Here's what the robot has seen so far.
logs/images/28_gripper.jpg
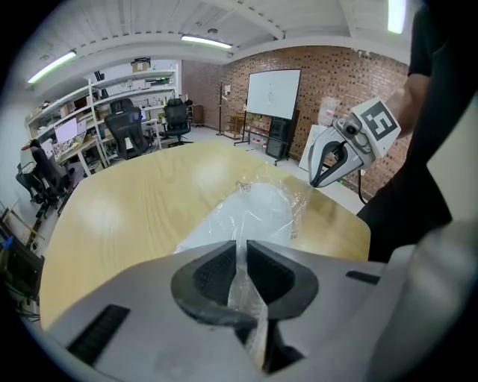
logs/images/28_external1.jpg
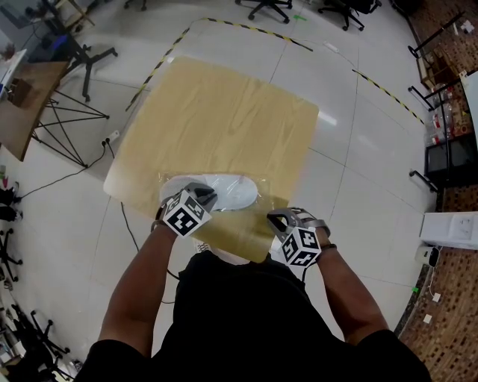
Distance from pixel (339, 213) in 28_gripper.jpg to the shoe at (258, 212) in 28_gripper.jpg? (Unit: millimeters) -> 166 millimeters
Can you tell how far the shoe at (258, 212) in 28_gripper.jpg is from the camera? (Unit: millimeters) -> 164 millimeters
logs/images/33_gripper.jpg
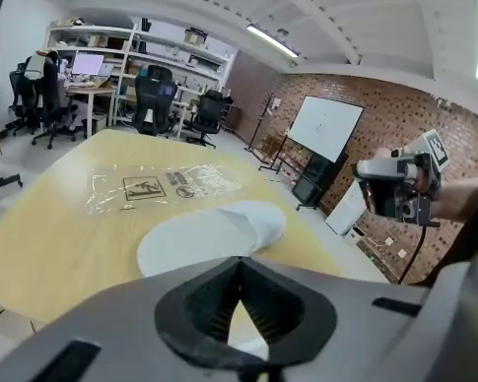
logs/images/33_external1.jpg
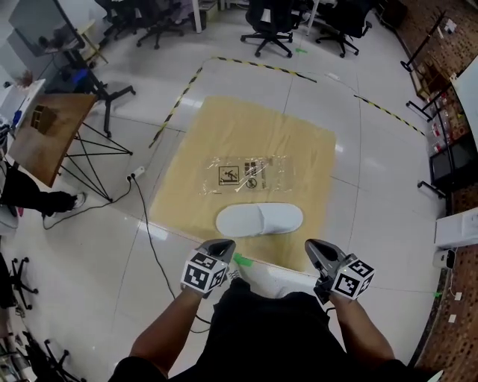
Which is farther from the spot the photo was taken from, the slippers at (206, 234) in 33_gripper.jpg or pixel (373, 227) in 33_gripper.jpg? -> Pixel (373, 227) in 33_gripper.jpg
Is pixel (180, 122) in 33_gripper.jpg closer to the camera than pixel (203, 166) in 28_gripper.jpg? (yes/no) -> No
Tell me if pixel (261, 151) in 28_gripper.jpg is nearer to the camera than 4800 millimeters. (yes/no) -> Yes
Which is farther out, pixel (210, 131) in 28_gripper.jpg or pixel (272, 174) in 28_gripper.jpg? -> Pixel (210, 131) in 28_gripper.jpg
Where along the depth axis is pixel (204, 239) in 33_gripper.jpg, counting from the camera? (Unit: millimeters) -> 218 millimeters
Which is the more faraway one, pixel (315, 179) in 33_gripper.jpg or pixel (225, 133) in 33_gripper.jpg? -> Pixel (225, 133) in 33_gripper.jpg
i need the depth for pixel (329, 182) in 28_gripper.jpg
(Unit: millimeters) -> 172 millimeters
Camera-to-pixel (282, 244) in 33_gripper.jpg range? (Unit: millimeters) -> 273 millimeters
